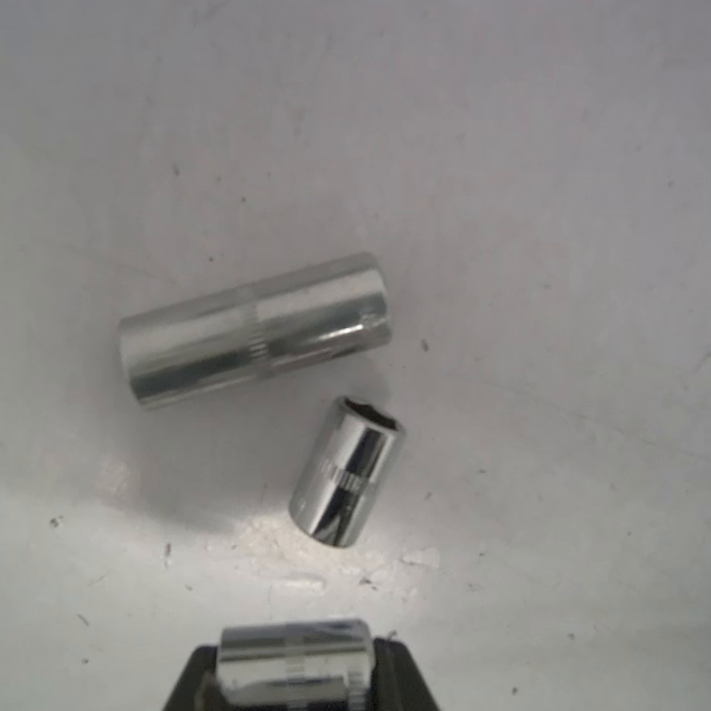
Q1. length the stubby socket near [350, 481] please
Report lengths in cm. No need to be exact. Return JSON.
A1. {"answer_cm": 3}

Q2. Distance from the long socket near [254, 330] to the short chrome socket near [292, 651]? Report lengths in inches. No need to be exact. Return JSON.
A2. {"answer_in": 2}

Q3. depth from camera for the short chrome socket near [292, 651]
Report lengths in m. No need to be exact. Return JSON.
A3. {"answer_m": 0.08}

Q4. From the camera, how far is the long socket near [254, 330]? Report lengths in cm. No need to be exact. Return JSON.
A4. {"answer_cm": 10}

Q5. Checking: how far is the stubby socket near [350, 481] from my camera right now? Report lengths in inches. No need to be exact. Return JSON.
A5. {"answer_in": 4}

